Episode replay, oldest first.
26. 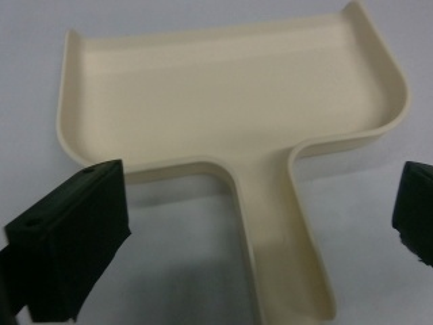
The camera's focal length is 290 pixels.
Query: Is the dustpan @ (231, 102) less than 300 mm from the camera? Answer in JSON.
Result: {"estimate": true}
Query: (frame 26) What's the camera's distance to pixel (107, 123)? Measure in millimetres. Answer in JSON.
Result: {"estimate_mm": 157}
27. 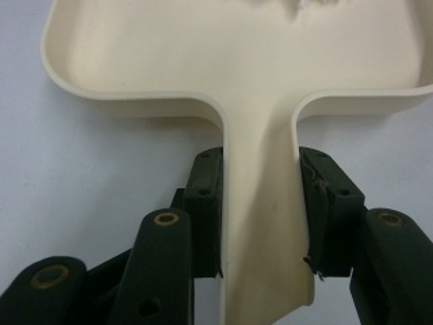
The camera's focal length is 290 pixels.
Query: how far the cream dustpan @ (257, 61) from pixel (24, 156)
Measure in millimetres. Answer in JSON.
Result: {"estimate_mm": 121}
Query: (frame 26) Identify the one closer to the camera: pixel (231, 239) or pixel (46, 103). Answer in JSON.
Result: {"estimate": "pixel (231, 239)"}
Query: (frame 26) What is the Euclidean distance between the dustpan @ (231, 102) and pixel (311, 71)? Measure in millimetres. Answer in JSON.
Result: {"estimate_mm": 54}
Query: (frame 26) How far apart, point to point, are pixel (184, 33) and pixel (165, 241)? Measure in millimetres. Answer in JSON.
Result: {"estimate_mm": 128}
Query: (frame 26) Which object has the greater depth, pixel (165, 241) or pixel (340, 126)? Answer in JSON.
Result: {"estimate": "pixel (340, 126)"}
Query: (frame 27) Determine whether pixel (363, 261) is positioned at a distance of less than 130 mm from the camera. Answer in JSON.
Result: {"estimate": true}
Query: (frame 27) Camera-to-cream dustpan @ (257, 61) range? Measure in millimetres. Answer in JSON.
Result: {"estimate_mm": 137}
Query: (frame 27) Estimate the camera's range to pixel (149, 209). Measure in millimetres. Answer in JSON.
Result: {"estimate_mm": 137}
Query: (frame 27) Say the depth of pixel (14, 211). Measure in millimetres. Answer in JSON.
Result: {"estimate_mm": 140}
